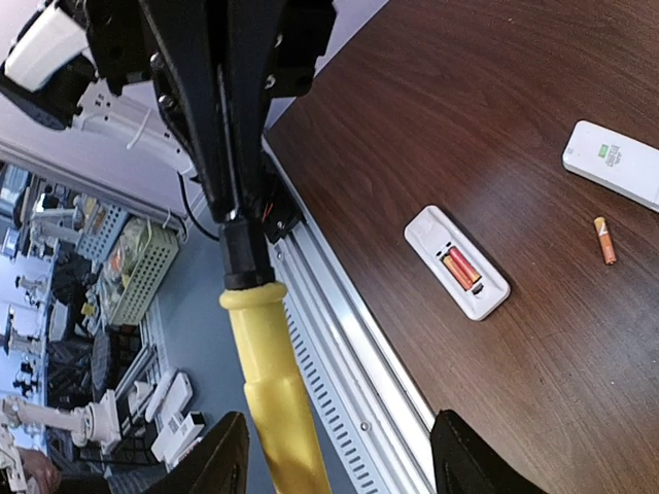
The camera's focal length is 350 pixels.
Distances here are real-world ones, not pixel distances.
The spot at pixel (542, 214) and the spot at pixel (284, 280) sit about 0.347 metres from each other.
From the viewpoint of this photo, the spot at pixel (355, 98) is 0.523 metres away.
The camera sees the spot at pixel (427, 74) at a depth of 0.442 metres.
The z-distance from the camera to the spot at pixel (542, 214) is 0.300 metres.
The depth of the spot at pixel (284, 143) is 0.608 metres.
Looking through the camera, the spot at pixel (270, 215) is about 0.543 metres away.
